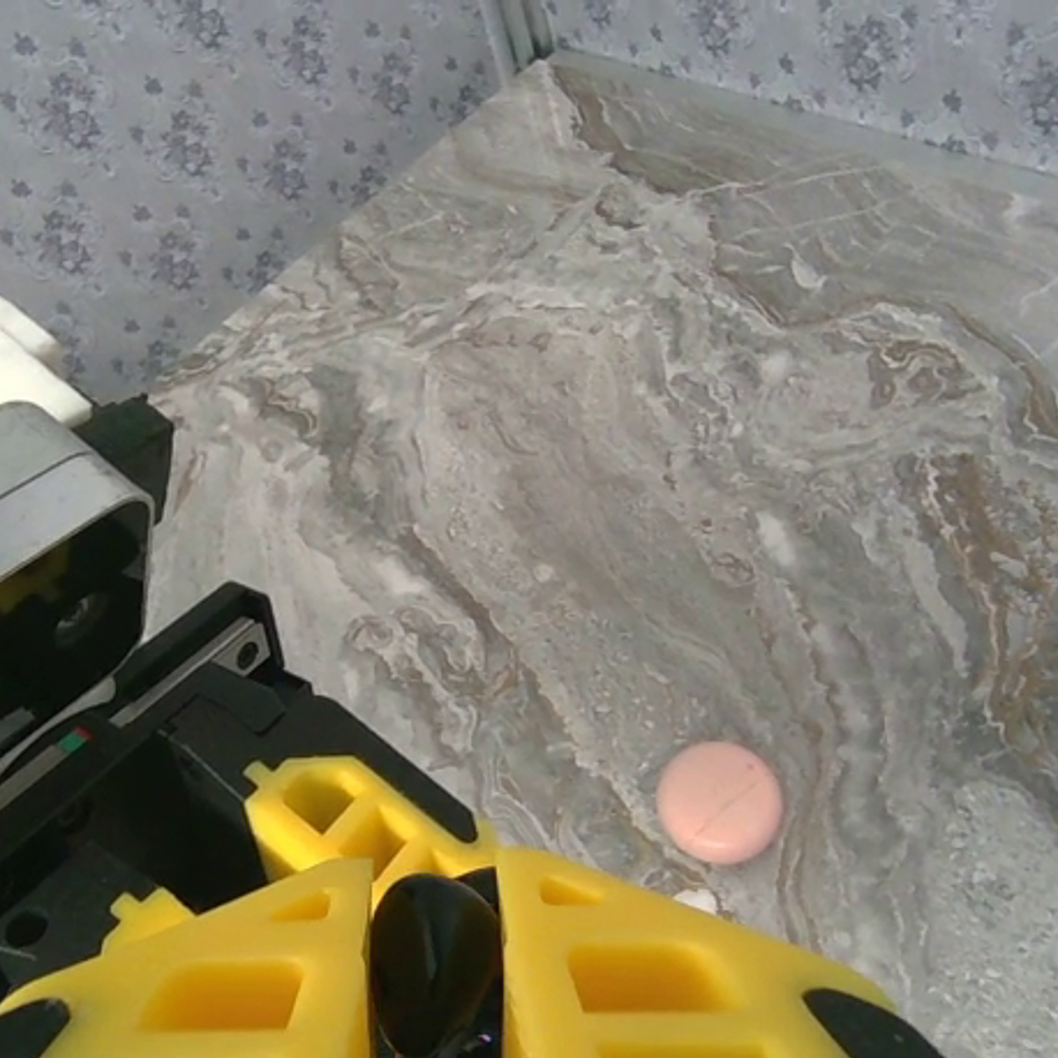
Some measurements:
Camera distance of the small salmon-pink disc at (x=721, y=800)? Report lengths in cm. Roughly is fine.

36 centimeters, roughly.

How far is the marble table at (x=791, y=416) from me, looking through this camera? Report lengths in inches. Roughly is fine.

It's about 19 inches away.

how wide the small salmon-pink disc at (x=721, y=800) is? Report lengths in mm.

About 49 millimeters.

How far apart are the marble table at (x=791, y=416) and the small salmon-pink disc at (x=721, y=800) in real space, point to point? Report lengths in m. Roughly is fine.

It comes to 0.22 meters.

